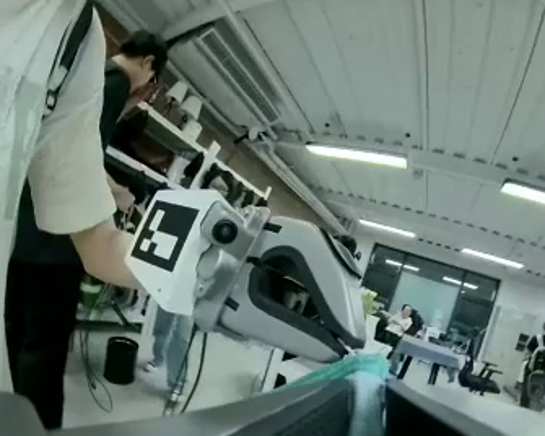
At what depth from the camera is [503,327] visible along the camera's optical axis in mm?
3183

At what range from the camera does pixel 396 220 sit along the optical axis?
170.14 inches

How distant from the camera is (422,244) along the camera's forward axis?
442.6 cm

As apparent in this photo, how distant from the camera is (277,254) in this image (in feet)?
0.581

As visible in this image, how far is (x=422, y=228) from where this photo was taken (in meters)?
4.031

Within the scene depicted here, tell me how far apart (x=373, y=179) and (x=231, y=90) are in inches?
94.16

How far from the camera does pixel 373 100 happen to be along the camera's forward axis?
2198mm

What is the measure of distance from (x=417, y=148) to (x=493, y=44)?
1523 mm

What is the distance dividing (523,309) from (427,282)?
7.603 feet

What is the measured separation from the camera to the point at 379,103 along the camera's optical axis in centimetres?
218.6

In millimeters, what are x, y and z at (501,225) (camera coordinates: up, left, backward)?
(19, -3472, -2708)

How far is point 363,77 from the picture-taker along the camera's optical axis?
6.603 ft

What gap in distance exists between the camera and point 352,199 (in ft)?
15.820

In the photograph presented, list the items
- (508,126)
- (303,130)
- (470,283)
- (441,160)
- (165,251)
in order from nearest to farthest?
(165,251) < (508,126) < (441,160) < (303,130) < (470,283)

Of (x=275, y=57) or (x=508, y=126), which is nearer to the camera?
(x=508, y=126)

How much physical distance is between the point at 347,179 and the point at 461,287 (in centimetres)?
328.0

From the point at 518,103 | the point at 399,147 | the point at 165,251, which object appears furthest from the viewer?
the point at 399,147

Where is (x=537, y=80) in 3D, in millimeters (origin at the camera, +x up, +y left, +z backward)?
(1087, -1668, -965)

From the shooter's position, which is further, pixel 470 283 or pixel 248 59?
pixel 470 283

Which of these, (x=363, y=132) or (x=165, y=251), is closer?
(x=165, y=251)

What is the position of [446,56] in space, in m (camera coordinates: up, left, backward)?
(1.249, -1.126, -1.350)

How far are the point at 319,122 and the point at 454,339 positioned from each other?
4862 mm

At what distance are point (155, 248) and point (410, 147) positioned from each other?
9.760 ft
